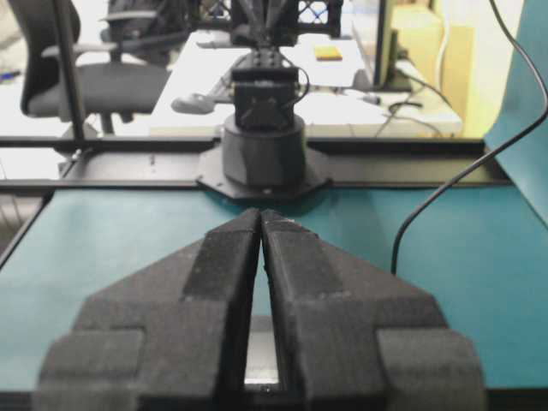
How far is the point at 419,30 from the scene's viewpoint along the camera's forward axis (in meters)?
1.835

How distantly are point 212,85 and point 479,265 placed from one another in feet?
2.612

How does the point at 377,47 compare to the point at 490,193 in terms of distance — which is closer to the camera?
the point at 490,193

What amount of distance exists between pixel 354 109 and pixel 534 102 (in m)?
0.460

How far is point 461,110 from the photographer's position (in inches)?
76.11

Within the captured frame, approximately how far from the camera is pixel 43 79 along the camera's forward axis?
1930mm

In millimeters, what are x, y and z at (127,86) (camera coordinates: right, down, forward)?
(-502, -442, 1941)

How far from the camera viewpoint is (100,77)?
2019mm

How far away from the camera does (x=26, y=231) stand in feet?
2.196

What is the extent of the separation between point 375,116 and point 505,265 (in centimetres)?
52.4

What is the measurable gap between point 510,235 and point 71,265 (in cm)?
52.0

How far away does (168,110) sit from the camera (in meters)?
1.111

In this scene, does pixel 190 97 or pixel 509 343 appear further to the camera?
pixel 190 97

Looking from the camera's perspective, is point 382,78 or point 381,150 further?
point 382,78

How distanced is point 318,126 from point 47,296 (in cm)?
62.8

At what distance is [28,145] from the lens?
883 mm

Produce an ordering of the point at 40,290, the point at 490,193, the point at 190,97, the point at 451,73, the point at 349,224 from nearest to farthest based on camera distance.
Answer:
1. the point at 40,290
2. the point at 349,224
3. the point at 490,193
4. the point at 190,97
5. the point at 451,73

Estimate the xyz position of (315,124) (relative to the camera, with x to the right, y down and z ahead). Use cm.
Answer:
(8.4, -16.6, 104.9)

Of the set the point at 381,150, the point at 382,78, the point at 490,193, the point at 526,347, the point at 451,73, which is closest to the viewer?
the point at 526,347

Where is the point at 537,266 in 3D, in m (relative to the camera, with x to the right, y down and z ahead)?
(0.301, 0.061, 0.627)

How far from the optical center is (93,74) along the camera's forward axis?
2059 millimetres

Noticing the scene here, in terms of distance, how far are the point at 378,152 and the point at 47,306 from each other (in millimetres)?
553

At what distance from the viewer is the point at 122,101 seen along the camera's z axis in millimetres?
1905
